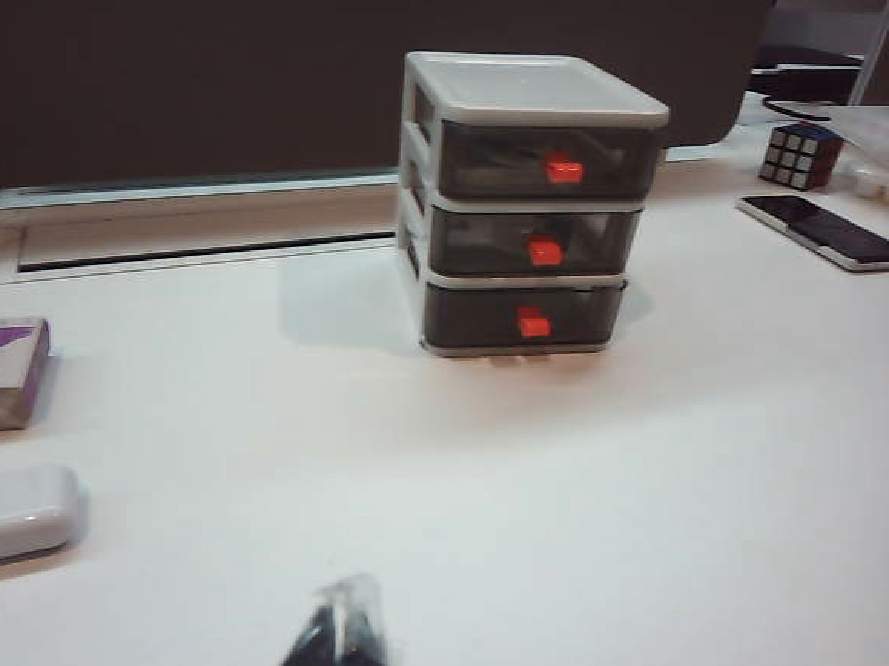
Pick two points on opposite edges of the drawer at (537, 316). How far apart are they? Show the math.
Actual size ≈ 12.7 cm
Edge pixels: (424, 318), (614, 316)
Size in pixels = sqrt((614 - 424)^2 + (318 - 316)^2) = 190 px
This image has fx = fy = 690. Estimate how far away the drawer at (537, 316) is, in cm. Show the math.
Depth = focal length * actual size / size in pixels = 690 * 12.7 / 190 = 46.1 cm
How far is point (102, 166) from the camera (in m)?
0.623
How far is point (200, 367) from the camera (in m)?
0.432
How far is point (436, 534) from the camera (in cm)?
32.5
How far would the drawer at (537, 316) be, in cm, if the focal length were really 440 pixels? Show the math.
Depth = focal length * actual size / size in pixels = 440 * 12.7 / 190 = 29.4 cm
